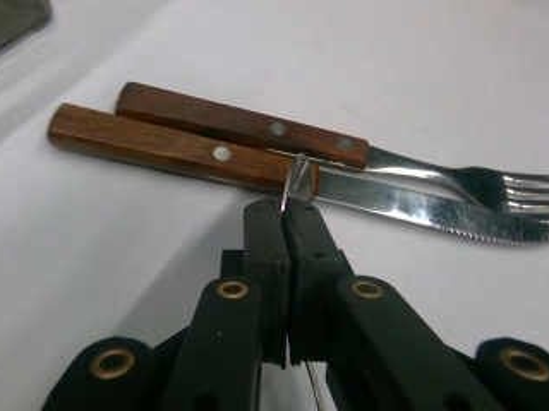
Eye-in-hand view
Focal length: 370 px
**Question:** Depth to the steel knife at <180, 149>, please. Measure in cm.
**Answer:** about 12.8 cm

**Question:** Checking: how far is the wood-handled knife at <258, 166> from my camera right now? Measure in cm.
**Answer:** about 13.2 cm

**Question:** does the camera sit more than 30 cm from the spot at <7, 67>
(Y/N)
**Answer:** N

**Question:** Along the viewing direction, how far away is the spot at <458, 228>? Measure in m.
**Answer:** about 0.148 m

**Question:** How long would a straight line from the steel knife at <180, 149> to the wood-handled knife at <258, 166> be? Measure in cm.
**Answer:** about 2.8 cm

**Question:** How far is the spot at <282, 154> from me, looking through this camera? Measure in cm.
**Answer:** about 13.9 cm

